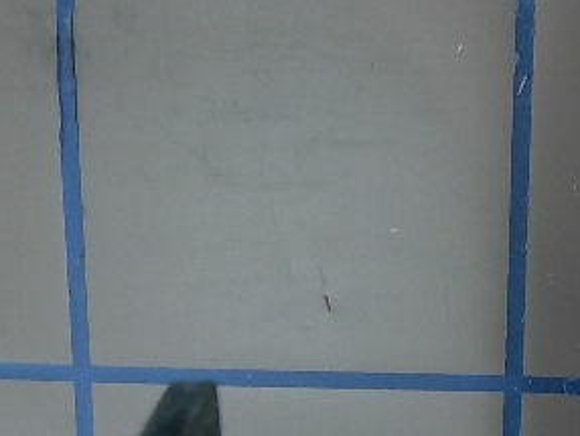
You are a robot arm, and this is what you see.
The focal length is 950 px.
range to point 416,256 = 49.2 cm.
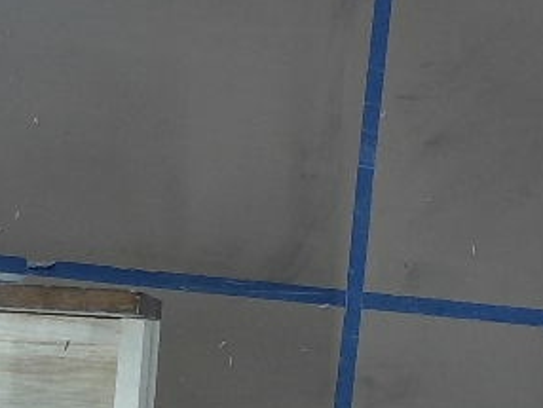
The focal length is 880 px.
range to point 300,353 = 50.5 cm.
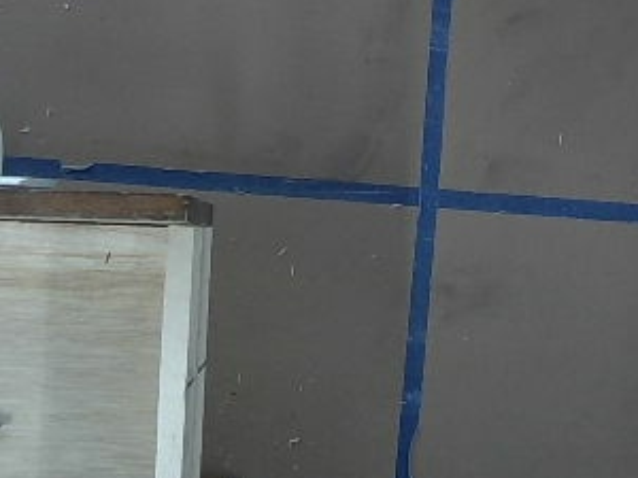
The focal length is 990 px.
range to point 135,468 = 38.9 cm.
